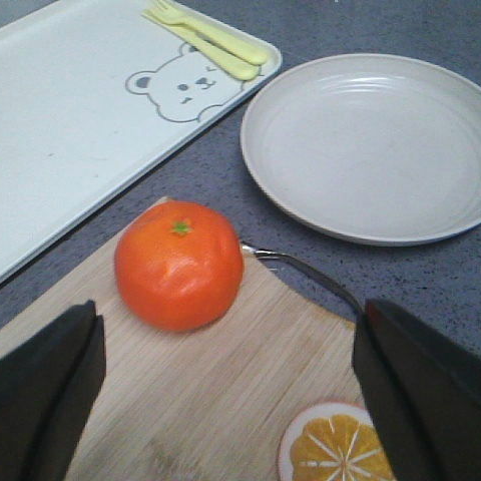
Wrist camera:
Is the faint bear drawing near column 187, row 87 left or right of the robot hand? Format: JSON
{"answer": "left"}
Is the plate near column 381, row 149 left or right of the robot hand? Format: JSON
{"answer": "right"}
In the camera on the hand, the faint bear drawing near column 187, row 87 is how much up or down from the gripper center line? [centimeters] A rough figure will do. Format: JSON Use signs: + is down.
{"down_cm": -3}
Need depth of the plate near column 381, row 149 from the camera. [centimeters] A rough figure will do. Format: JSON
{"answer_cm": 39}
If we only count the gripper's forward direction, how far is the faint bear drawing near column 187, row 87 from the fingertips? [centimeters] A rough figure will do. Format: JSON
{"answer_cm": 35}
